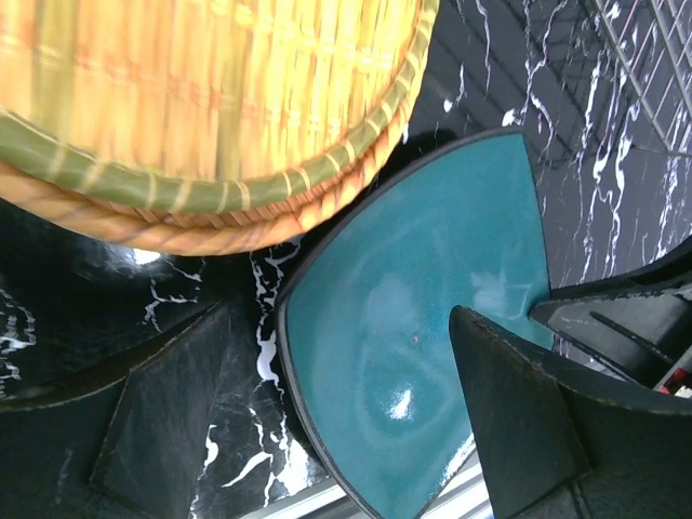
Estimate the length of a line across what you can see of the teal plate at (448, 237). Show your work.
Actual size ≈ 18.8 cm
Edges: (315, 448), (531, 173)
Apparent size = √((531 − 315)² + (448 − 173)²) = 350 px
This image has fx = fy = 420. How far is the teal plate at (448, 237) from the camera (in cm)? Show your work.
Depth = focal length × actual size / apparent size = 420 × 18.8 / 350 = 22.6 cm
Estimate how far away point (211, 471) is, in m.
0.178
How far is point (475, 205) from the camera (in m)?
0.220
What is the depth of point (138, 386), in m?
0.082
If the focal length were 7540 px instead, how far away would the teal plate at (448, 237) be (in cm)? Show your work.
Depth = focal length × actual size / apparent size = 7540 × 18.8 / 350 = 405.0 cm
